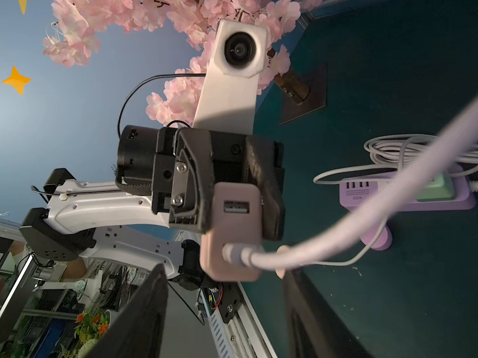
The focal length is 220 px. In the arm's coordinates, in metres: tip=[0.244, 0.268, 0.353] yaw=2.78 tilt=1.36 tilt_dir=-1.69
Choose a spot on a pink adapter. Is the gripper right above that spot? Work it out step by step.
Pink adapter: at (229, 237)
Spot straight below the gripper: (452, 353)
Offset right in the image ~ -0.001 m
Offset up in the image ~ 0.019 m
Image right, in the arm's axes = (cos(yaw), sin(yaw)) = (cos(2.78), sin(2.78)) = (-0.935, 0.354)
Image up, in the arm's axes = (-sin(yaw), cos(yaw)) = (-0.354, -0.935)
Move = offset right * image right + offset up * image up = -0.001 * (-0.935, 0.354) + 0.019 * (-0.354, -0.935) = (-0.006, -0.018) m
Goal = tip + move = (0.244, 0.268) + (-0.006, -0.018) = (0.238, 0.250) m
Length of the move = sqrt((-0.006)**2 + (-0.018)**2) = 0.019 m
Lined up (within 0.02 m)? 0.019 < 0.02, so yes
